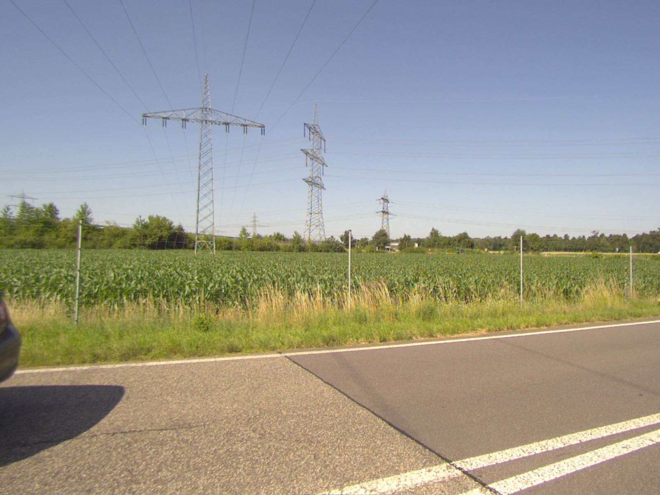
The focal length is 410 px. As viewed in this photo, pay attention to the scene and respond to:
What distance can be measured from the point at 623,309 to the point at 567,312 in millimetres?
2430

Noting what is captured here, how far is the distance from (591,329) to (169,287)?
401 inches

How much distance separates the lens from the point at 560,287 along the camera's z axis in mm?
16050

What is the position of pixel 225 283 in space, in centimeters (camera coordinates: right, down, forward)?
(-335, 110, 1316)

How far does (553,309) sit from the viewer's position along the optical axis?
10.4 m

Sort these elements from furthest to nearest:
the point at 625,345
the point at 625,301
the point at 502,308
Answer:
the point at 625,301
the point at 502,308
the point at 625,345

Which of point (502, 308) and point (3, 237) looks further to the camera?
point (3, 237)

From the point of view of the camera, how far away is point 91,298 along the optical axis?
10217 mm

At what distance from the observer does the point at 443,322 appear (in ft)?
26.0

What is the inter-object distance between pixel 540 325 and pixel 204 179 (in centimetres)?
6811

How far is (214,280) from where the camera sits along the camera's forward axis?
12.2 meters

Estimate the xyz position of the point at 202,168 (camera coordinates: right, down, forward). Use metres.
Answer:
(-21.86, -12.96, 70.00)

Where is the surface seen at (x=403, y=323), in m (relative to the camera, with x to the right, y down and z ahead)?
(1.46, 1.43, 7.97)

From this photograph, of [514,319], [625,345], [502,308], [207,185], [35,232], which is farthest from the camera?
[35,232]

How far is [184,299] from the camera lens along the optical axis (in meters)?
11.5

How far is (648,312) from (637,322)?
2.50 meters

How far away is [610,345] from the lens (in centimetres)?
656

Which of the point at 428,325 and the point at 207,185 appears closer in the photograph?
the point at 428,325

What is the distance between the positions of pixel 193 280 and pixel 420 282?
6.94m

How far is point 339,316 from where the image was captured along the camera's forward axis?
8.01m

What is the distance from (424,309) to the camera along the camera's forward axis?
887 centimetres

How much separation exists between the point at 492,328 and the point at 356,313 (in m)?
2.73

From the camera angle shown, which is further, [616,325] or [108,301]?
[108,301]
